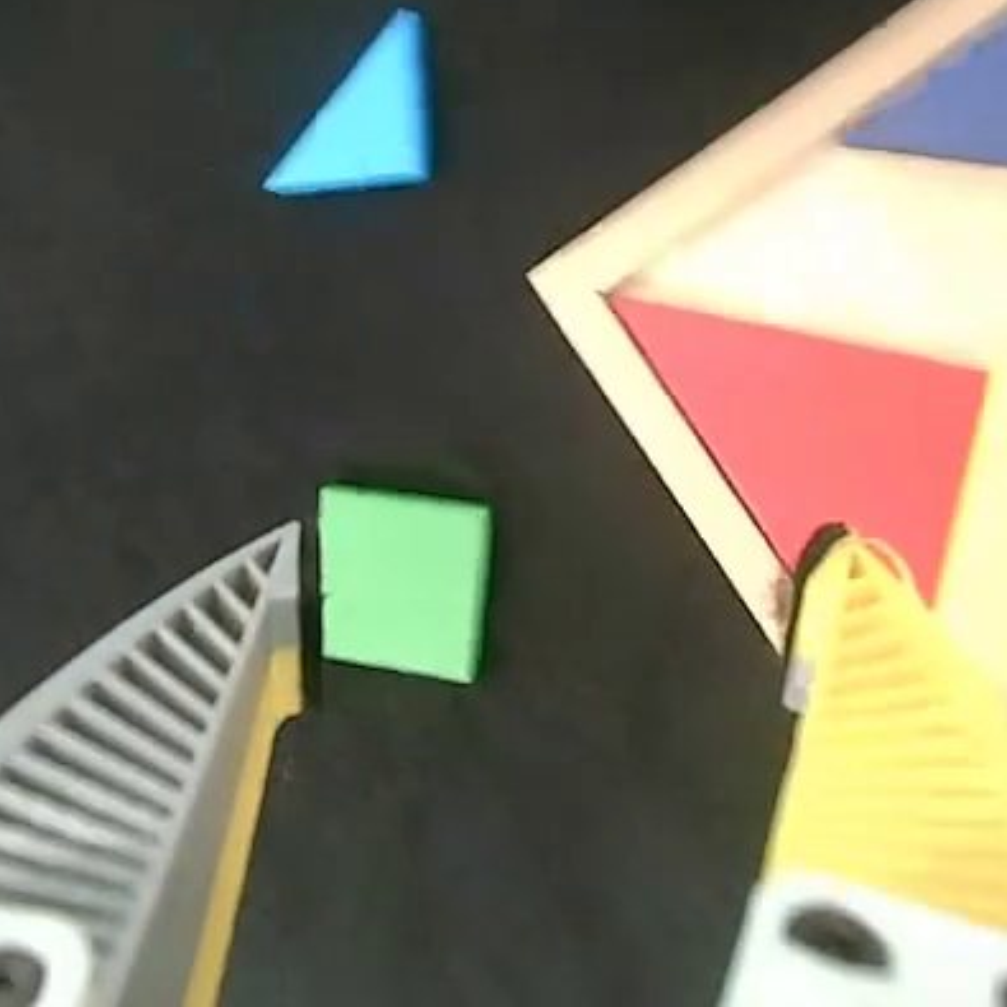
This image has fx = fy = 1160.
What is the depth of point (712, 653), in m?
0.228
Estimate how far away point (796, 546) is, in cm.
21.8
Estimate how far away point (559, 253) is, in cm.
23.4
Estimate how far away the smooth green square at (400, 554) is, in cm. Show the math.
Real span ≈ 3.7 cm
Endpoints: (396, 672), (403, 491)
Span in the image = √((403 − 396)² + (672 − 491)²) = 181 px
Distance = focal length × real span / span in the image = 1160 × 3.7 / 181 = 23.7 cm
